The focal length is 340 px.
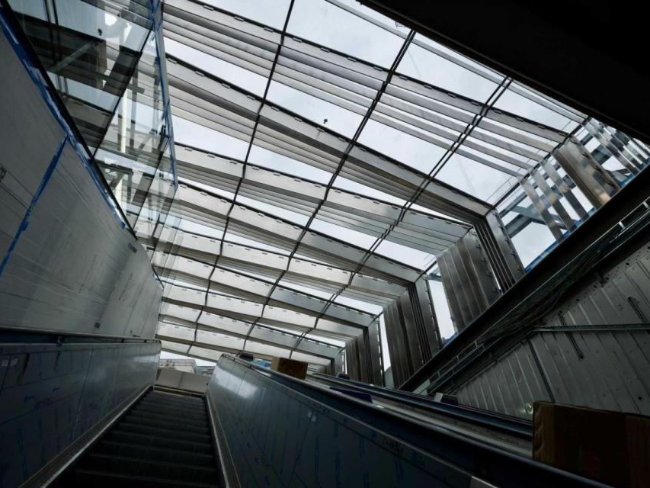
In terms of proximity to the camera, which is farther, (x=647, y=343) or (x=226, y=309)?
(x=226, y=309)

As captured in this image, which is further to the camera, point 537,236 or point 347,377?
point 347,377

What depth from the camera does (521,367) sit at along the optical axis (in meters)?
7.45

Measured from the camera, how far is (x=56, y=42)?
10.0ft

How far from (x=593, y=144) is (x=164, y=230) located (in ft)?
34.6

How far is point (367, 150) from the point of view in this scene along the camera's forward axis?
33.8 ft

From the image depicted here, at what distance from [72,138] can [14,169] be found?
39.2 inches

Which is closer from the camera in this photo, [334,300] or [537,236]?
[537,236]

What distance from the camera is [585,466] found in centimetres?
153

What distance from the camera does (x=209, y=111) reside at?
10.4 m

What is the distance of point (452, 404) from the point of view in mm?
5844

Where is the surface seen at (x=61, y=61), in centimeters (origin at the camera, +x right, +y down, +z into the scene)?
(-245, -170, 321)

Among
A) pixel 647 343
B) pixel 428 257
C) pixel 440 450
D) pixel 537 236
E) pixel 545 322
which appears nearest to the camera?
pixel 440 450

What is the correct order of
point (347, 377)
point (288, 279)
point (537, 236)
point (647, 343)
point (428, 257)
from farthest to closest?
point (288, 279) > point (428, 257) > point (347, 377) > point (537, 236) > point (647, 343)

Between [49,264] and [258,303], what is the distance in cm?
1481

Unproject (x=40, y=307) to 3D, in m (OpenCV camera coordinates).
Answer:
(-2.91, 0.65, 3.54)

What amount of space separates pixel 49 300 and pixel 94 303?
1320 millimetres

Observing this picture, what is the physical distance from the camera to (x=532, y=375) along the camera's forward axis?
280 inches

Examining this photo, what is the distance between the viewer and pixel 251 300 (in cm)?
1798

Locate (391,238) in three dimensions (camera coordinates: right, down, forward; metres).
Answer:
(2.49, -0.21, 12.65)

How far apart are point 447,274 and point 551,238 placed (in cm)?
397

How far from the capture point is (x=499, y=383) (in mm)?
7989

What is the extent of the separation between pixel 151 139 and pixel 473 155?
8176 mm
